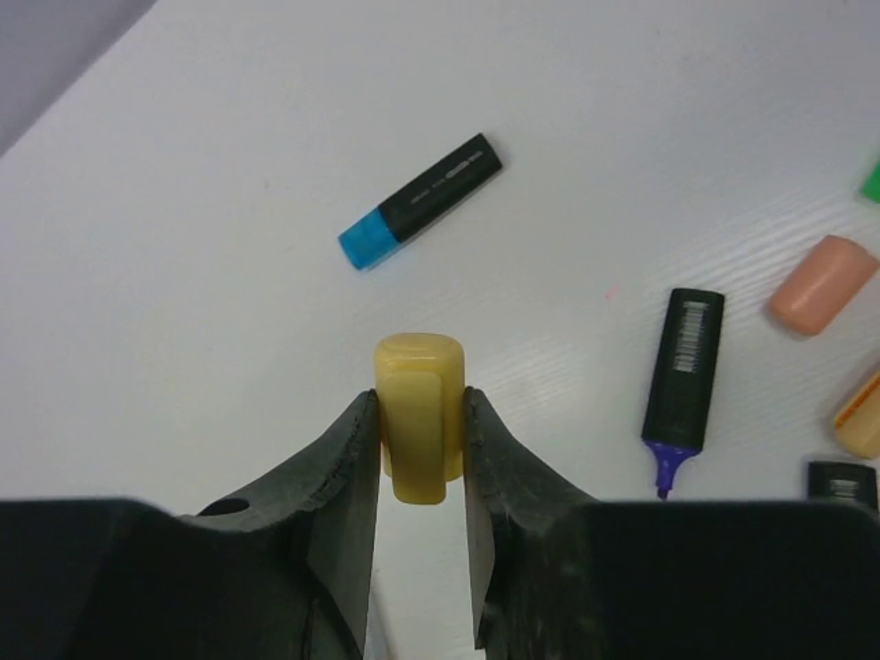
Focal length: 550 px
Which lies at a shorter distance from the camera: the purple-capped black highlighter at pixel 677,415 or the yellow highlighter at pixel 420,367?
Answer:
yellow highlighter
teleop here, will the blue cap at pixel 367,241 fit between the pads at 0.06m open?
Answer:
yes
